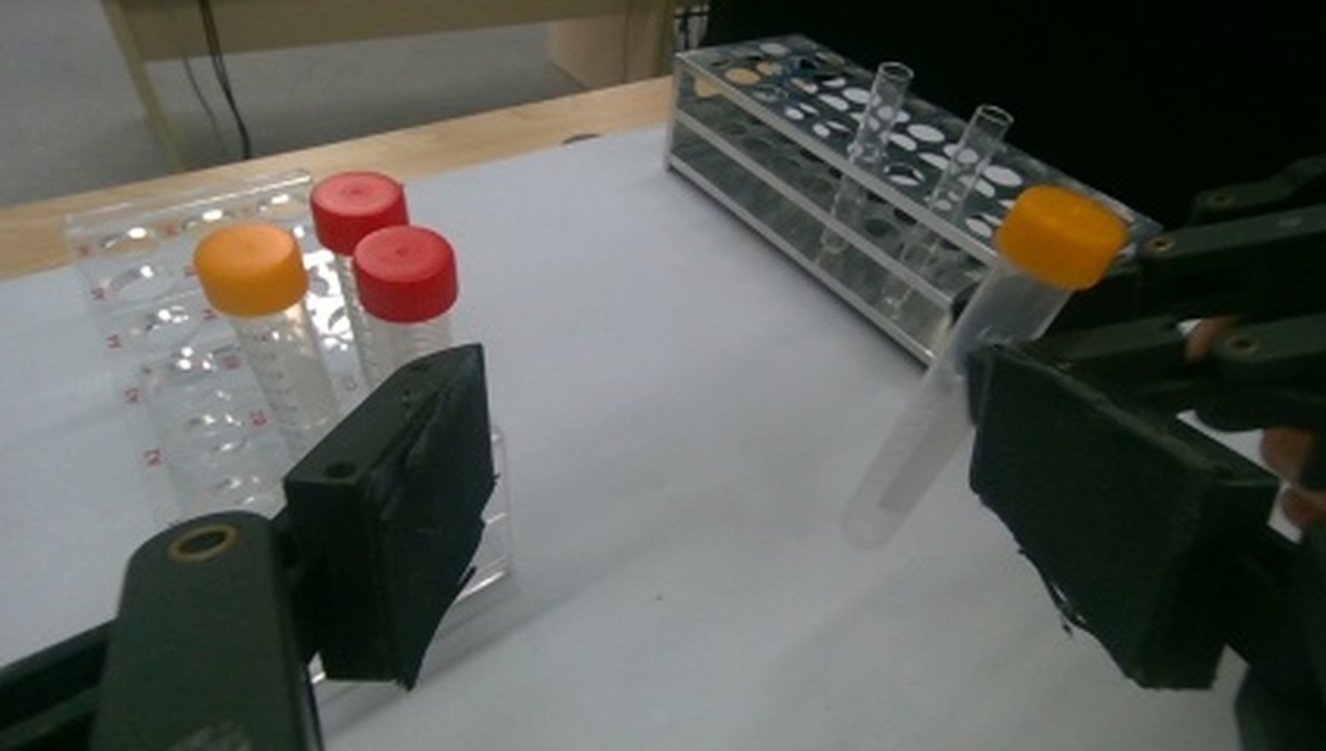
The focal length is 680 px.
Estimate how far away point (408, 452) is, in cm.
7.5
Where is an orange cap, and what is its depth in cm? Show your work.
Pixel: (245, 258)
Edges: (237, 227), (266, 313)
Size in pixels = √((266 - 237)² + (313 - 227)²) = 91 px
Physical size ≈ 2.0 cm
Distance from the camera = focal length × physical size / size in pixels = 680 × 2.0 / 91 = 14.9 cm
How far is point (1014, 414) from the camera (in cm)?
9.1
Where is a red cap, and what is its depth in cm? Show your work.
Pixel: (401, 255)
Edges: (354, 273), (455, 273)
Size in pixels = 455 - 354 = 101 px
Physical size ≈ 2.0 cm
Distance from the camera = focal length × physical size / size in pixels = 680 × 2.0 / 101 = 13.5 cm
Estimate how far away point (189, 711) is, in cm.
4.7
